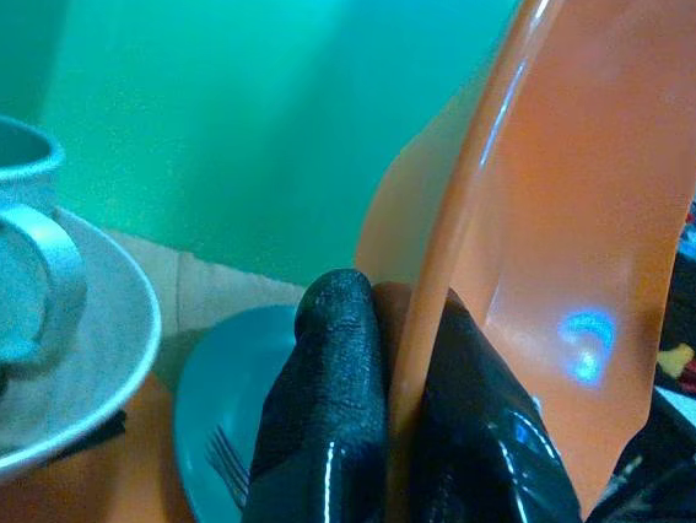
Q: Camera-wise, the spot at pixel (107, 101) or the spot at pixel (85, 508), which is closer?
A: the spot at pixel (85, 508)
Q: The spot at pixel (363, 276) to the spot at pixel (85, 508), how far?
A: 0.183 m
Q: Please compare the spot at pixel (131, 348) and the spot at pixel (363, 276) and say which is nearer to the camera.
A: the spot at pixel (363, 276)
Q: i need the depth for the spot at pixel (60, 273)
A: 0.159 m
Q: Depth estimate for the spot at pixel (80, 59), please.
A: 0.303 m
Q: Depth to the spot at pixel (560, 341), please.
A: 0.193 m
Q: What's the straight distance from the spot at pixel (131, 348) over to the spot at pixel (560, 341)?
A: 0.173 m
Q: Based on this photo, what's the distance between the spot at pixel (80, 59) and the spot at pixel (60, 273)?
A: 0.206 m
